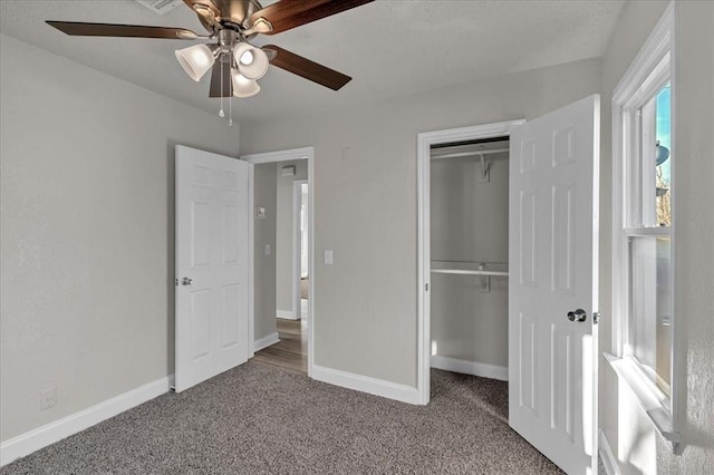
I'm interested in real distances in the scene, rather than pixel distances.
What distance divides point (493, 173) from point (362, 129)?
1310mm

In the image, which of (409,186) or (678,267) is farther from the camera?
(409,186)

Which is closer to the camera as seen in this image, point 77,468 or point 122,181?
point 77,468

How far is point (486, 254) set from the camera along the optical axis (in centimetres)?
356

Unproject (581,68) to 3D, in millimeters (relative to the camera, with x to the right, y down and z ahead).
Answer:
(1448, -1089, 2400)

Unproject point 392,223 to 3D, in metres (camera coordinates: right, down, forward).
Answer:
(0.29, -0.12, 3.09)

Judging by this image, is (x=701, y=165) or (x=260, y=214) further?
(x=260, y=214)

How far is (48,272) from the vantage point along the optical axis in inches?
94.0

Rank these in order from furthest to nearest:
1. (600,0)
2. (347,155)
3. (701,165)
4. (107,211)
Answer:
1. (347,155)
2. (107,211)
3. (600,0)
4. (701,165)

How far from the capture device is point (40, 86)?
91.8 inches

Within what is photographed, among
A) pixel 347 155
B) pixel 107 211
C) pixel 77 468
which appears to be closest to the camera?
pixel 77 468

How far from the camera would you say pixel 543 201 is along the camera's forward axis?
2252mm

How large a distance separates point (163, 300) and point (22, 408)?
110 cm

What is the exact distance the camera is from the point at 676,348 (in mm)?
1184

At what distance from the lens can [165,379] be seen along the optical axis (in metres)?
3.16

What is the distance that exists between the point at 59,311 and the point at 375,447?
224 centimetres

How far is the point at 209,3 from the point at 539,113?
218 centimetres

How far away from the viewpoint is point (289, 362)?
3.86m

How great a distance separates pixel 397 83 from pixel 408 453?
2.53 metres

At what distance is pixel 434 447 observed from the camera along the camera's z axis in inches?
92.6

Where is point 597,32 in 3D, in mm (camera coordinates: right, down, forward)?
(1335, -1136, 2068)

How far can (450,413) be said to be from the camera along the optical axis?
110 inches

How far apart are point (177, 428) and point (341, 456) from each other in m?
1.18
